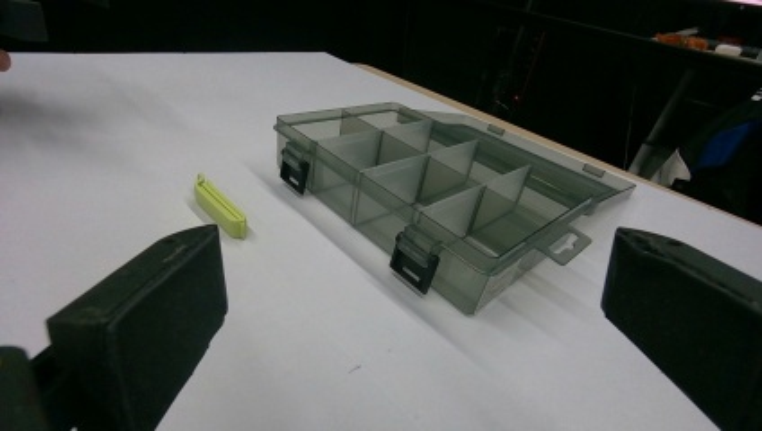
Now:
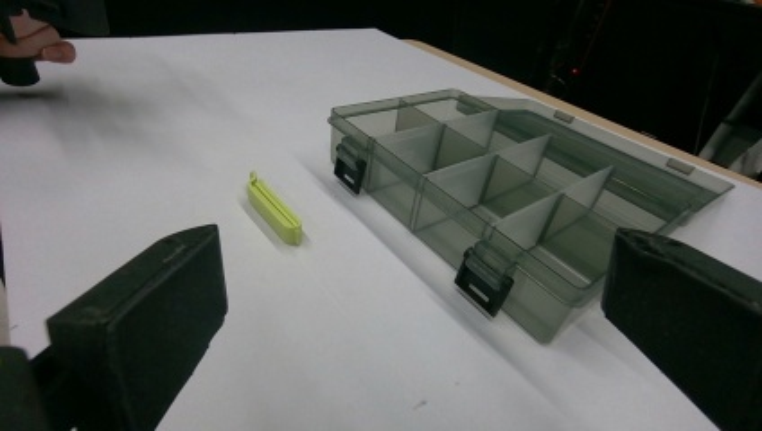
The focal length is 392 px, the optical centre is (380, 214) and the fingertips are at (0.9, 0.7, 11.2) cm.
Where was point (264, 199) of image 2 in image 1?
[210, 197]
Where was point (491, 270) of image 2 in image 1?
[420, 250]
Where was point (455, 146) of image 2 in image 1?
[394, 150]
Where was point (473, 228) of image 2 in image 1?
[405, 216]
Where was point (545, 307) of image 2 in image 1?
[467, 280]
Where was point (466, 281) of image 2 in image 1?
[400, 264]
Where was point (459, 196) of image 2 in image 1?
[396, 194]
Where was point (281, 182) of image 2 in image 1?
[228, 184]
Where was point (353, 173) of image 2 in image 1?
[297, 174]
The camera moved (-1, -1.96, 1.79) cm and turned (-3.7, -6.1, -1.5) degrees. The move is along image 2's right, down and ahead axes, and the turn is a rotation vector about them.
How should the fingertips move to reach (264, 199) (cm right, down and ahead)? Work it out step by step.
Match in image 1: (210, 197)
Lens distortion: small
Corrected for the turn = (210, 197) rotated by (3.7, 6.1, 1.5) degrees = (258, 169)
Disparity in y = 169 - 199 = -30 px
Pixels from centre = 169 - 214 = -45 px
Depth = (focal length * move down - pixels from centre * move ahead) / disparity = (392 * (-1.96) - (-45) * 1.79) / (-30) = (-768.32 - (-80.55)) / (-30) = -687.77 / (-30) = 22.9 cm
Right of the camera = (x - centre x) * depth / focal length = (264 - 380) * 22.9 / 392 = -6.8 cm
Down from the camera = (y - centre y) * depth / focal length = (199 - 214) * 22.9 / 392 = -0.9 cm
From the fingertips = (right, down, depth) - fingertips = (-6.8, -0.9, 22.9) - (0.9, 0.7, 11.2) = (-7.7, -1.6, 11.7) cm
Is that point where the fingertips would close? no
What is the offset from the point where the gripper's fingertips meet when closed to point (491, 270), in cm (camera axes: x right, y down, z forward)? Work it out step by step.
Match in image 1: (420, 250)
Lens distortion: small
Corrected for the turn = (420, 250) rotated by (3.7, 6.1, 1.5) degrees = (462, 227)
Disparity in y = 227 - 270 = -43 px
Pixels from centre = 227 - 214 = 13 px
Depth = (focal length * move down - pixels from centre * move ahead) / disparity = (392 * (-1.96) - 13 * 1.79) / (-43) = (-768.32 - 23.27) / (-43) = -791.59 / (-43) = 18.4 cm
Right of the camera = (x - centre x) * depth / focal length = (491 - 380) * 18.4 / 392 = 5.2 cm
Down from the camera = (y - centre y) * depth / focal length = (270 - 214) * 18.4 / 392 = 2.6 cm
From the fingertips = (right, down, depth) - fingertips = (5.2, 2.6, 18.4) - (0.9, 0.7, 11.2) = (4.3, 1.9, 7.2) cm
Is that point where the fingertips would close? no
